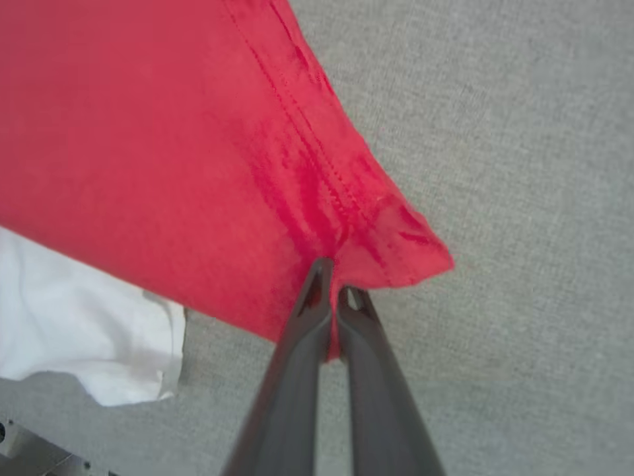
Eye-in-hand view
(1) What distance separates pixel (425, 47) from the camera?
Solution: 13.6 cm.
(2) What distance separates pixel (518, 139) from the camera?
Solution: 13.4 cm.
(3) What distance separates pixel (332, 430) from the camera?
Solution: 14.0 cm.
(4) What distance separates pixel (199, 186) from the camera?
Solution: 14.1 cm.
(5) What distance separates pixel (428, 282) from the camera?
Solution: 13.6 cm.
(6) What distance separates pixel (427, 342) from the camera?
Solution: 13.9 cm.
